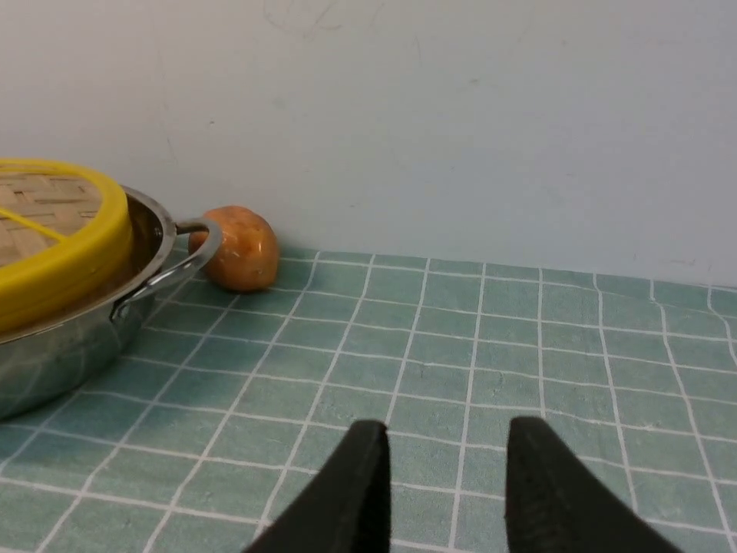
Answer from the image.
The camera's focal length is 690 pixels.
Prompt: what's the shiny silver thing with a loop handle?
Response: it's a metal pot or pan.

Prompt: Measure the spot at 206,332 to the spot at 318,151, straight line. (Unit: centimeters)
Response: ~17.7 cm

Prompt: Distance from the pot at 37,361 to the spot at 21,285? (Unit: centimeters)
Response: ~4.2 cm

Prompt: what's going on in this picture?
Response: a dark, open gripper reaches over a green surface with a white grid, with a metal pot holding a yellow-rimmed round thing at the left and a lumpy orange-brown object by the wall.

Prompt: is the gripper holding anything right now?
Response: no, nothing

